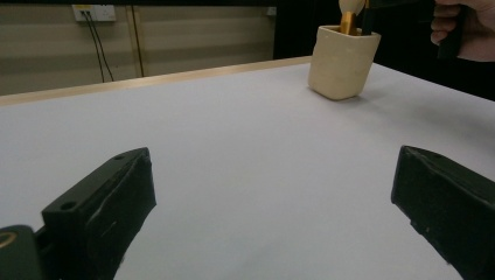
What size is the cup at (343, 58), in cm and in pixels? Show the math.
Physical span ≈ 10.5 cm
Opposite edges: (334, 100), (348, 35)
Span in pixels = sqrt((348 - 334)^2 + (100 - 35)^2) = 66 px
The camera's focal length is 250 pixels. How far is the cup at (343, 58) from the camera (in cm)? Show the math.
Distance from the camera = focal length * physical span / span in pixels = 250 * 10.5 / 66 = 39.8 cm
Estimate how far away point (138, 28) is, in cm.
134.6
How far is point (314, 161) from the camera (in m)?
0.29
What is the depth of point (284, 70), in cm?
55.7
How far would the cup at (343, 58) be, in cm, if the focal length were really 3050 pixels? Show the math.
Distance from the camera = focal length * physical span / span in pixels = 3050 * 10.5 / 66 = 485.2 cm
